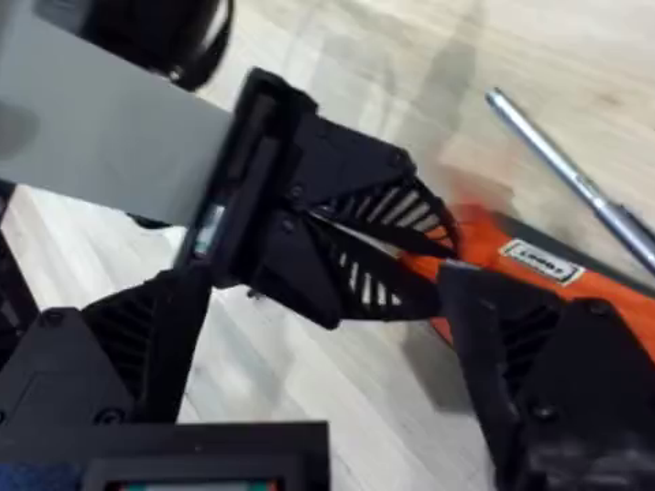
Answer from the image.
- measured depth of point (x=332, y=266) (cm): 22.8
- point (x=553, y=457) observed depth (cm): 10.1
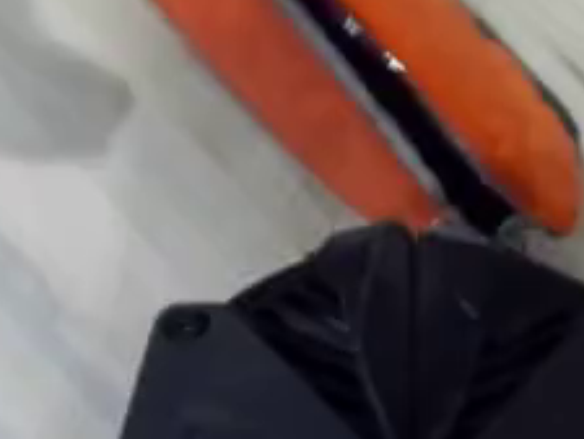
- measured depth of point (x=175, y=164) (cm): 41.5
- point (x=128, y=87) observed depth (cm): 41.9
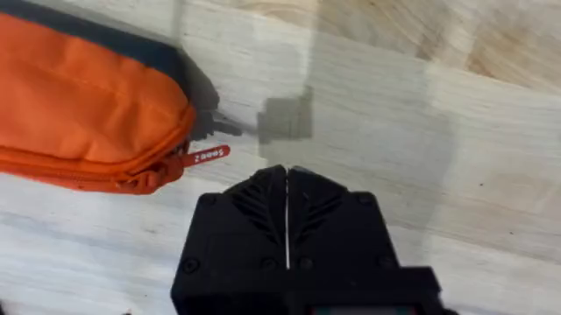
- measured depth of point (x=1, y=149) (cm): 15.1
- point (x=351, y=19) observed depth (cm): 19.3
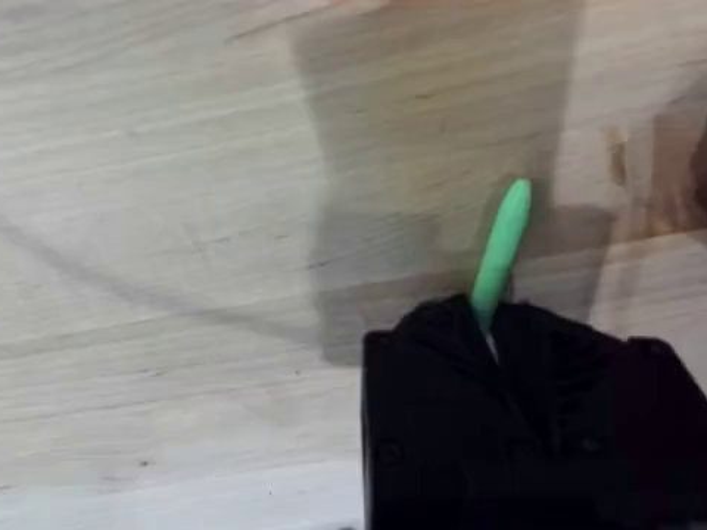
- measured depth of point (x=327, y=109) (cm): 17.0
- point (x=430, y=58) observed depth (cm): 16.4
